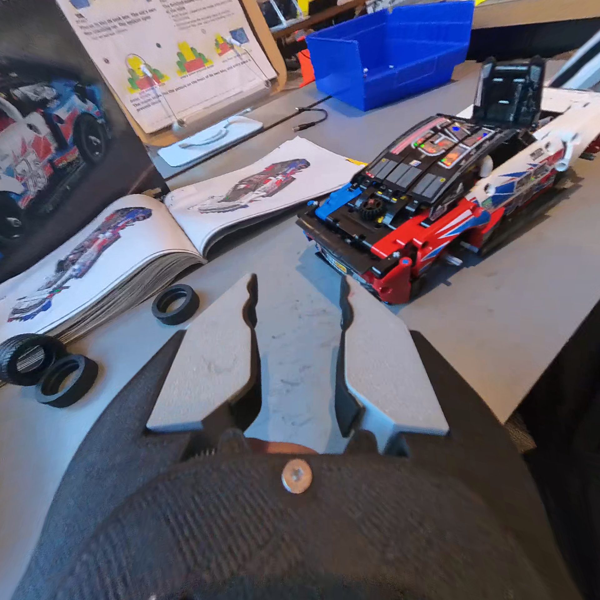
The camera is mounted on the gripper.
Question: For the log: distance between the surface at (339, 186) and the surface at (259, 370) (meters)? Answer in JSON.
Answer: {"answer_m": 0.312}

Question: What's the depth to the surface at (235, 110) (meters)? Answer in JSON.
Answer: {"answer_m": 0.467}

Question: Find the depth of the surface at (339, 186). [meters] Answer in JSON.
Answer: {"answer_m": 0.333}

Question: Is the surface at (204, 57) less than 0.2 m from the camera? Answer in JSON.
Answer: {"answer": false}

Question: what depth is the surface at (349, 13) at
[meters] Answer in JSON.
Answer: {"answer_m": 1.778}

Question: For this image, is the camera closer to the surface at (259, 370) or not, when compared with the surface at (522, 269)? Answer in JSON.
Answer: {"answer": true}

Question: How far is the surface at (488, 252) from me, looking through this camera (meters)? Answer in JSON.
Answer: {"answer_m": 0.219}

